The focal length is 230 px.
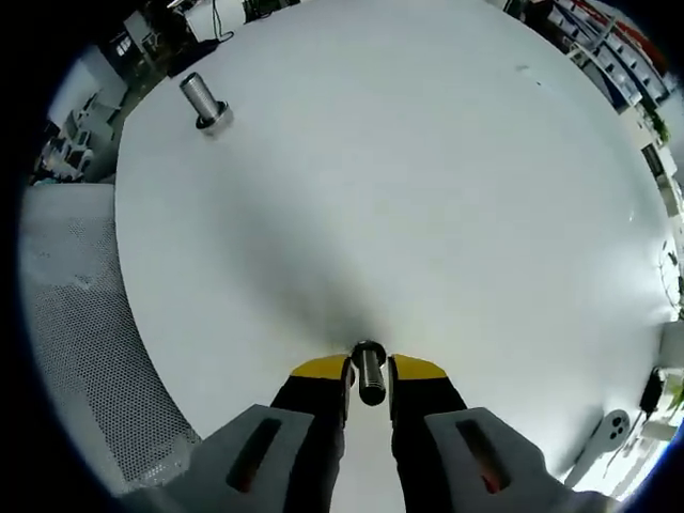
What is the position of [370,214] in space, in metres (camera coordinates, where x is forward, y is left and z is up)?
(0.142, -0.007, 0.028)

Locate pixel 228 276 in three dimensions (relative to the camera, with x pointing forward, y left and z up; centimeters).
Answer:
(13.5, 9.0, -1.3)

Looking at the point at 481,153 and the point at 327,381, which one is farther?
the point at 481,153

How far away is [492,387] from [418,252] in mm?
113

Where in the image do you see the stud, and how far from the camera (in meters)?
(203, 102), 0.117 meters

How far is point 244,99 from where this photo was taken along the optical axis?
0.164 metres

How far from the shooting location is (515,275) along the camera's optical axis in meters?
0.136

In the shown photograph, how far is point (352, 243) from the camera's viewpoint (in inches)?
5.47

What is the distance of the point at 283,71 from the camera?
17.1 cm

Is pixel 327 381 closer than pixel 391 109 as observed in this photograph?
Yes

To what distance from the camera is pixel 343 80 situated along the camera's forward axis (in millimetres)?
166

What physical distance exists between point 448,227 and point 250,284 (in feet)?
0.444

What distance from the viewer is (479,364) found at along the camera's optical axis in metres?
0.125

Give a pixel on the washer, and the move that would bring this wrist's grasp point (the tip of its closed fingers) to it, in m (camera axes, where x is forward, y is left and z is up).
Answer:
(370,376), offset (-0.039, 0.007, 0.003)

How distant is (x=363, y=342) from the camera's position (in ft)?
0.417

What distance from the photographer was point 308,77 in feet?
0.550

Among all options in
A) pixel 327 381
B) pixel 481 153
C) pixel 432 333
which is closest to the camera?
pixel 327 381

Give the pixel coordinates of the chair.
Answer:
[75,321]

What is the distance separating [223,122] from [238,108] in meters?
0.033

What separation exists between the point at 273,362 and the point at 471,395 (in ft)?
0.447
